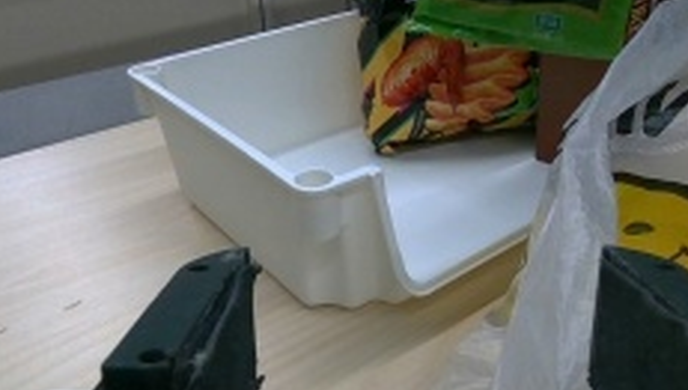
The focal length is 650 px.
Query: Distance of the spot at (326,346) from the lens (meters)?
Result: 0.290 meters.
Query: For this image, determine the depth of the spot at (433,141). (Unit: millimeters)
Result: 437 millimeters or so.
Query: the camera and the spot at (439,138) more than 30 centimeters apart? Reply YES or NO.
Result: YES.
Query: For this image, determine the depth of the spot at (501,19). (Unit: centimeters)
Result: Looks like 36.0 centimeters.
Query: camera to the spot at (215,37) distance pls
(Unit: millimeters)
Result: 1659 millimeters or so.
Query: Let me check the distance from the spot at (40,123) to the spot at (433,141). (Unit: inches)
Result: It's about 75.4 inches.
